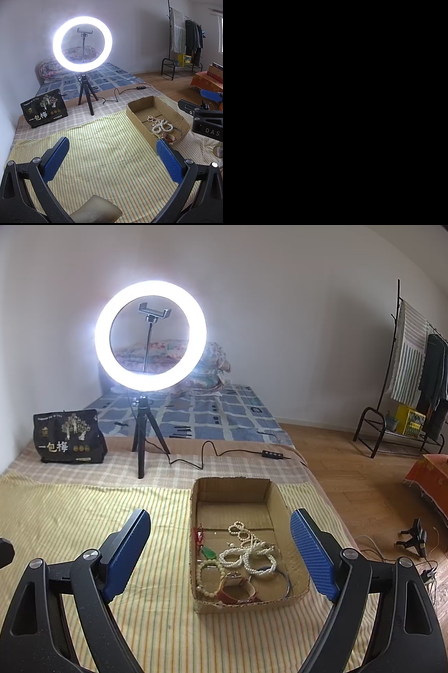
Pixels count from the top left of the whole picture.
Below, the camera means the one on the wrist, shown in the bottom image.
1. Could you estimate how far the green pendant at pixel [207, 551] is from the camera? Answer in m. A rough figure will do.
0.34 m
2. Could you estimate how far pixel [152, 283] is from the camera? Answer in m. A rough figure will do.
0.32 m
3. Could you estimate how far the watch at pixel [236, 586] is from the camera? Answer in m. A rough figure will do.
0.28 m
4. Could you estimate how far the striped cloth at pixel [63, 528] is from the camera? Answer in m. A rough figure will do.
0.32 m
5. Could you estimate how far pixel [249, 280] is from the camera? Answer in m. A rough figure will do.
1.26 m
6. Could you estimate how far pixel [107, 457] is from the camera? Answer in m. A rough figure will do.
0.56 m
